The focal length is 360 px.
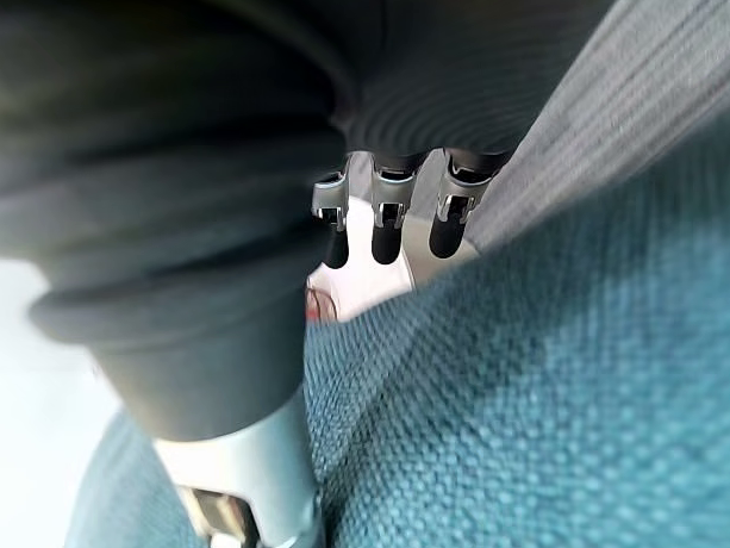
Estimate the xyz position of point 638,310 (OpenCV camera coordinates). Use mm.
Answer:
(63, 8, 83)

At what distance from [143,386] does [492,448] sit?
0.079 m

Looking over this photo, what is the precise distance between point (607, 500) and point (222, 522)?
0.079 meters

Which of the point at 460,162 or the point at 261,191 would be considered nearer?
the point at 261,191

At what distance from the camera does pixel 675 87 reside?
20.32 inches

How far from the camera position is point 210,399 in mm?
64

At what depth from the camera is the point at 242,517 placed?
0.076 m

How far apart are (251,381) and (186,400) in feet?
0.038

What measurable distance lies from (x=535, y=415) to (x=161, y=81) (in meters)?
0.096

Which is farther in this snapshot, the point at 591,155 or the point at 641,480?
the point at 591,155

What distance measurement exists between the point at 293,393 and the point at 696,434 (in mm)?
77

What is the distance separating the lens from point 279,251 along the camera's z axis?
2.44 inches

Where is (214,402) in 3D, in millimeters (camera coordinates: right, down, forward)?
(-28, 24, 65)

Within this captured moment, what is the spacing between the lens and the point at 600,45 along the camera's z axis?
0.609m

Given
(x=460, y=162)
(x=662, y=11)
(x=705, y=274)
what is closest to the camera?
(x=705, y=274)

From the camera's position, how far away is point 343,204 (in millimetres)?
149

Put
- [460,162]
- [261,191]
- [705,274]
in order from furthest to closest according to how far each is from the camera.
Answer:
1. [460,162]
2. [705,274]
3. [261,191]

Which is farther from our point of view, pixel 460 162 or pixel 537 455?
pixel 460 162

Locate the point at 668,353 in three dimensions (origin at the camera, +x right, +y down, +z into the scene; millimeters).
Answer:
(63, 17, 74)

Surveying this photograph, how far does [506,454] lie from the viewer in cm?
8.4

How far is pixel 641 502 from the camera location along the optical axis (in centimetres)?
6.4

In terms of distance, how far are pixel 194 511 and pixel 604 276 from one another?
114 millimetres

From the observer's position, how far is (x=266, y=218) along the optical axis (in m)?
0.058
